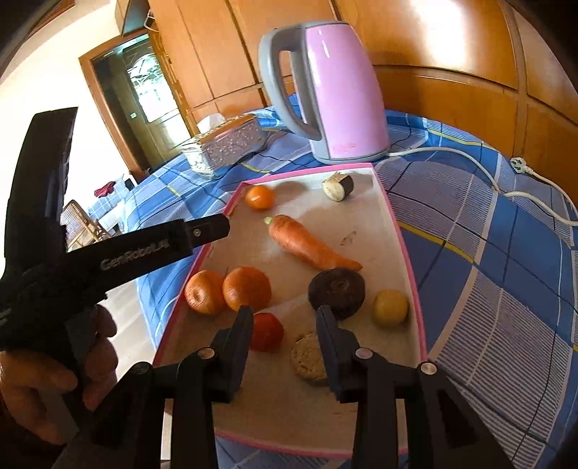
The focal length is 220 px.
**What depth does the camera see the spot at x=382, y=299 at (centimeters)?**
14.0 centimeters

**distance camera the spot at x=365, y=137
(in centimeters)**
28.5 centimeters

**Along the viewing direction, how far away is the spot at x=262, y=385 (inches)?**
5.4 inches

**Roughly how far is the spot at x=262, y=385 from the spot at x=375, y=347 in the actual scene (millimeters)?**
84 millimeters

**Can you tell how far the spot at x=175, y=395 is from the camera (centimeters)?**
5.1 centimeters

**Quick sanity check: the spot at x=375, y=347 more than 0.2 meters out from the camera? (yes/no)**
No

